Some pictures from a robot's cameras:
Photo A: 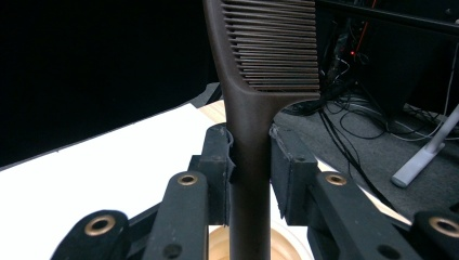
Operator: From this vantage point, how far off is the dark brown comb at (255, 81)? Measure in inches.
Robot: 3.6
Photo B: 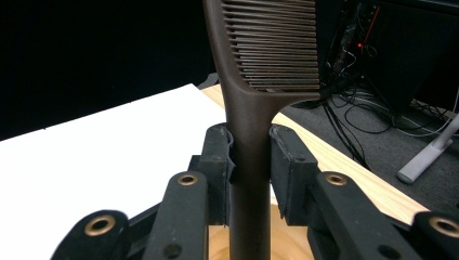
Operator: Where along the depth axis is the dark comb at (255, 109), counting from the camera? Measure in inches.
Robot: 3.7
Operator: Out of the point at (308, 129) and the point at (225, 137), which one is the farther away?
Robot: point at (308, 129)
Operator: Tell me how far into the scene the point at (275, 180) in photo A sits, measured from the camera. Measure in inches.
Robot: 3.5
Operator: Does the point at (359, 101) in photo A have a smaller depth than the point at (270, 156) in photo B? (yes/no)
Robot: No.
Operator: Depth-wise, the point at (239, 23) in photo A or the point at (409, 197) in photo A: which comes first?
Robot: point at (239, 23) in photo A
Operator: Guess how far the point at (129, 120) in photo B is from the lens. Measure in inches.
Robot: 14.3
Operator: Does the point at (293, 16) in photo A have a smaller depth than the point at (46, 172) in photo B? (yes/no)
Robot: Yes.
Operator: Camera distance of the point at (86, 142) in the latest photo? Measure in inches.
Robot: 12.8
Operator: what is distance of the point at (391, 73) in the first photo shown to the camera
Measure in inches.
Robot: 53.2
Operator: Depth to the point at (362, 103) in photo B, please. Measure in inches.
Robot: 63.0
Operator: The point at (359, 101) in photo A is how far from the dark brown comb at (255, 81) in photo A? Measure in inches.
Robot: 75.1
